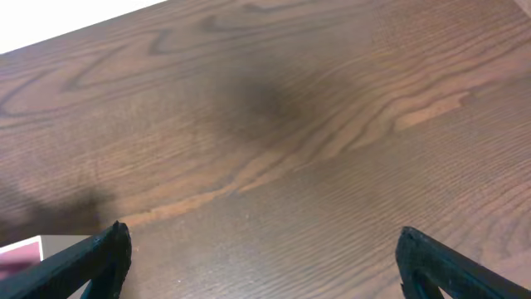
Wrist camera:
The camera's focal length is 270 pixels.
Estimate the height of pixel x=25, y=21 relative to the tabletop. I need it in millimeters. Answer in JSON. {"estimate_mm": 38}
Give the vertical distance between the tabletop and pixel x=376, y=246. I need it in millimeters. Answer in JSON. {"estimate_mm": 0}
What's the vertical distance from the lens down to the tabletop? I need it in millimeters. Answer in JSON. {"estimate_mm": 338}
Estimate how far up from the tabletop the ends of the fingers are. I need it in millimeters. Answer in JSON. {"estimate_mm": 237}
